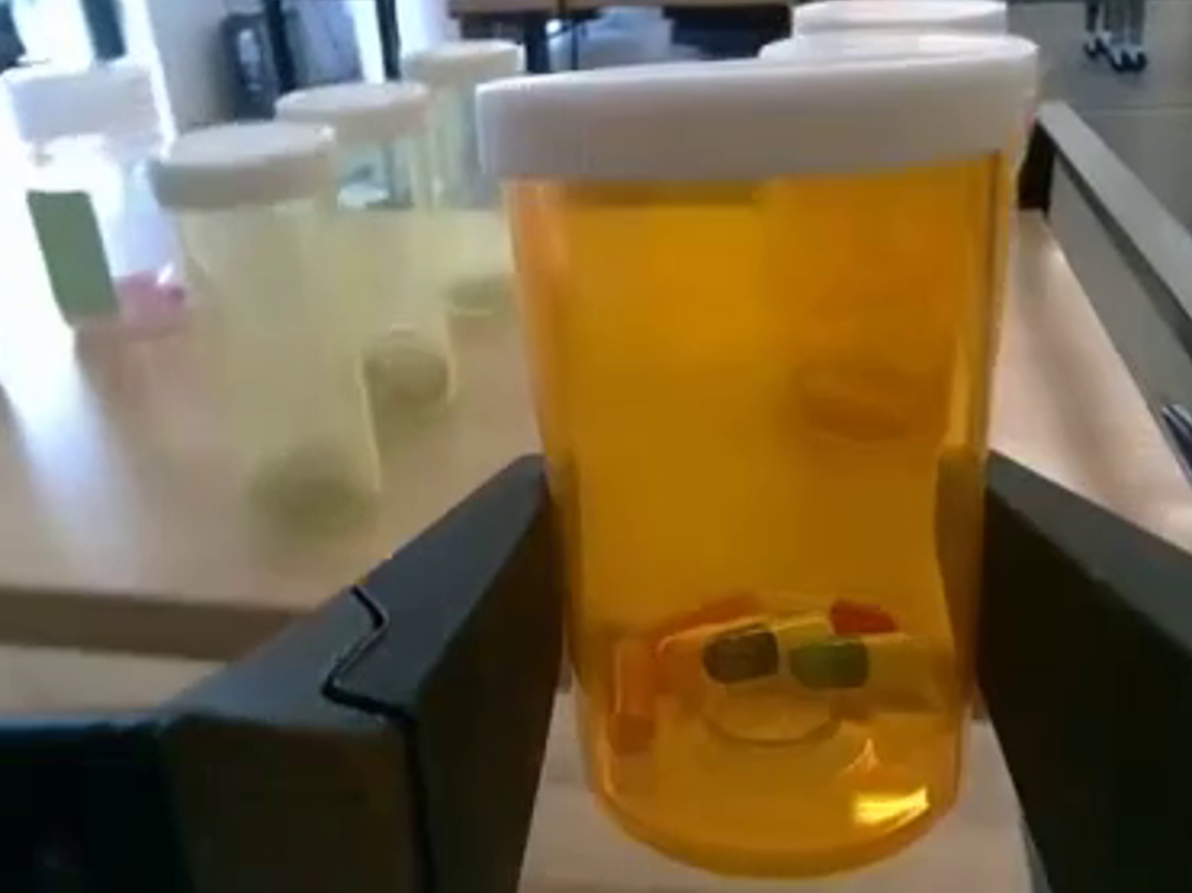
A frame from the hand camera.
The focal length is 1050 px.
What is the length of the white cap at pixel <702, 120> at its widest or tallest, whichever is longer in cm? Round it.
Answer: 4
